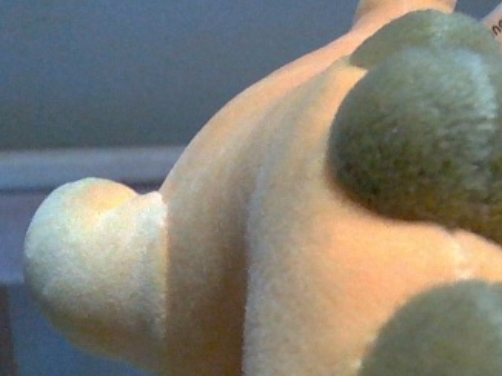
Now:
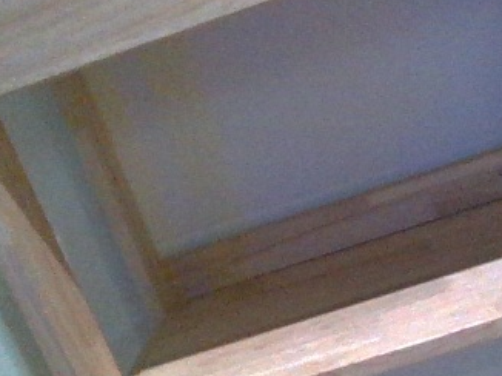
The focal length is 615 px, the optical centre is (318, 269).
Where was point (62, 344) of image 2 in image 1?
out of view
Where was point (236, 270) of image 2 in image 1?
out of view
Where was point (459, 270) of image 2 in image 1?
out of view
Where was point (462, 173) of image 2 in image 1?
out of view
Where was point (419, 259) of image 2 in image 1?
out of view
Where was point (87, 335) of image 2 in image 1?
out of view
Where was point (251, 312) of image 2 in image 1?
out of view
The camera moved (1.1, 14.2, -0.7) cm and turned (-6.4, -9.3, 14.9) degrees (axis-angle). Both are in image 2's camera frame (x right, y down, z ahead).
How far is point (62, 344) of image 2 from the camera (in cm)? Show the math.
Match in image 1: out of view, so can't triangulate
Estimated depth ≈ 43.9 cm
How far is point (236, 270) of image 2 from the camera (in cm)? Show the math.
Match in image 1: out of view, so can't triangulate
Estimated depth ≈ 72.3 cm
